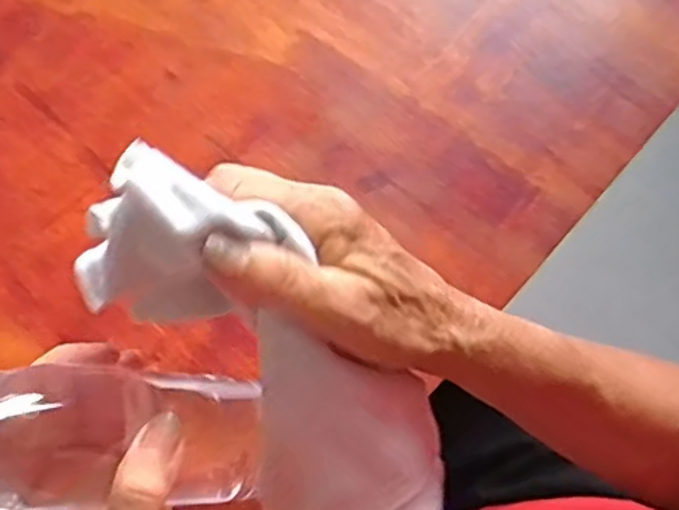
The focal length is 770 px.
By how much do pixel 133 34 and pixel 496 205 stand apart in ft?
0.82

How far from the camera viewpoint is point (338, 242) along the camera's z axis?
0.29 metres

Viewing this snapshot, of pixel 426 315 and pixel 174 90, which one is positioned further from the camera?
pixel 174 90

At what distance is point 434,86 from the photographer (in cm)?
47.7

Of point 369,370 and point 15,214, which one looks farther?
point 15,214

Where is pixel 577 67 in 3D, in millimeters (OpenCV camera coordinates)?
(149, -117, 492)

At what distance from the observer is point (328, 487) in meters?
0.32

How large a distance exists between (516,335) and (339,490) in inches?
3.92

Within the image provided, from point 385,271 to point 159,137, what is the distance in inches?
9.30

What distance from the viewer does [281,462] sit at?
31.5 centimetres

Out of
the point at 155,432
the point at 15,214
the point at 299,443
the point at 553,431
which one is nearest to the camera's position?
the point at 155,432

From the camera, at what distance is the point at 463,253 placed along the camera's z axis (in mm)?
456

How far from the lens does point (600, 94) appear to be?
0.48 meters

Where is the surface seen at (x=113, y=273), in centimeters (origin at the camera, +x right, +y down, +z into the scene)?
(-8.0, 0.7, 27.3)

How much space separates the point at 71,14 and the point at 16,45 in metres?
0.04

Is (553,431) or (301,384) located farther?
(553,431)

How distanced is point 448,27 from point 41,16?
256mm

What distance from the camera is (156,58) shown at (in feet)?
1.59

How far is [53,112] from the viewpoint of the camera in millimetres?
471

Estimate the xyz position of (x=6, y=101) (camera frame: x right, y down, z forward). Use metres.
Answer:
(-0.202, -0.093, 0.472)

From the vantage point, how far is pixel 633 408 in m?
0.35

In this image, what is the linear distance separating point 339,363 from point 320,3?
0.907 feet

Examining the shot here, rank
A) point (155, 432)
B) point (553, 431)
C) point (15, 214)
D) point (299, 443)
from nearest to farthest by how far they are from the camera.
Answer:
point (155, 432) → point (299, 443) → point (553, 431) → point (15, 214)
